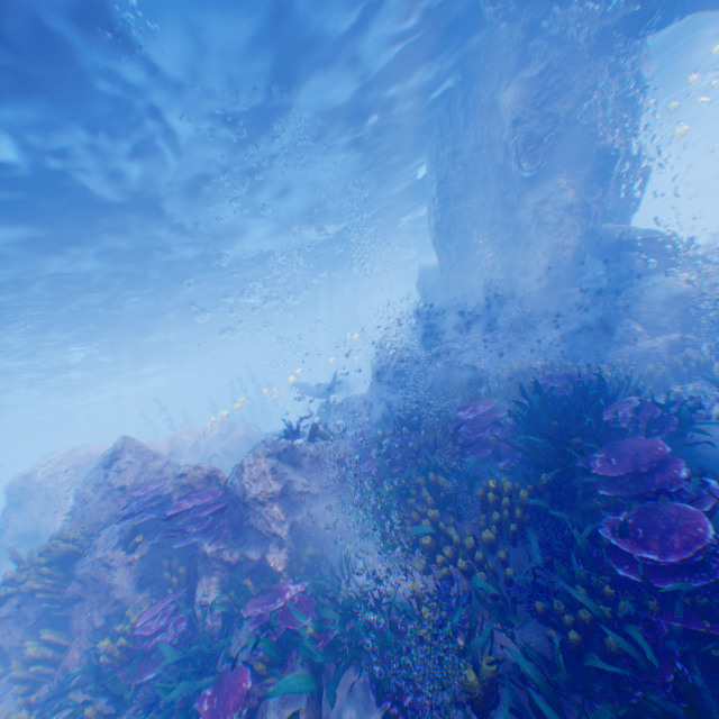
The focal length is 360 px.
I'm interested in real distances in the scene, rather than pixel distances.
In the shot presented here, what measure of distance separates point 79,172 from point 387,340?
14434 mm

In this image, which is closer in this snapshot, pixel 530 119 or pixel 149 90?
pixel 149 90

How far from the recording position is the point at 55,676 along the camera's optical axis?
23.2 ft

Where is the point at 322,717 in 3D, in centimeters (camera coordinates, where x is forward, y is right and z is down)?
(473, -48, 471)

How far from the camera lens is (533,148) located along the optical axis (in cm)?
1191

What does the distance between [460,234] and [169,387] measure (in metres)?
64.3

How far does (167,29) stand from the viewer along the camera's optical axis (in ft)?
26.5

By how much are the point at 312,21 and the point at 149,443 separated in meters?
18.8

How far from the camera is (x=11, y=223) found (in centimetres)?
1184

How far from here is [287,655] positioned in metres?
5.23

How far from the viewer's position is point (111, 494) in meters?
9.55

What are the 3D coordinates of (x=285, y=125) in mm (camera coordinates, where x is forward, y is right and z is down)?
(12469, -2552, -8124)

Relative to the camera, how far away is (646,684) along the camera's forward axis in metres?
3.53

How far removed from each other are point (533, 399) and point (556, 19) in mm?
11310

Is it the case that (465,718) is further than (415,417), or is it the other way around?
(415,417)

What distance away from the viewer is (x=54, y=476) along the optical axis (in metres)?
16.2

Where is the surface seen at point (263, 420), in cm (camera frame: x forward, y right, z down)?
(3712, -992, 632)

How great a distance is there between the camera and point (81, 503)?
9.59 m

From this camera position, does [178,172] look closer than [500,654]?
No

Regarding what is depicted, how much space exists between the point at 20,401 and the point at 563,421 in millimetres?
45821

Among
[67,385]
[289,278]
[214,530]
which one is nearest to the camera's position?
[214,530]

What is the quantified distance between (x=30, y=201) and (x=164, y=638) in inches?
512

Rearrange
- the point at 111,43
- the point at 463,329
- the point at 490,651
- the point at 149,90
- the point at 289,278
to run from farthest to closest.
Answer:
the point at 289,278
the point at 463,329
the point at 149,90
the point at 111,43
the point at 490,651
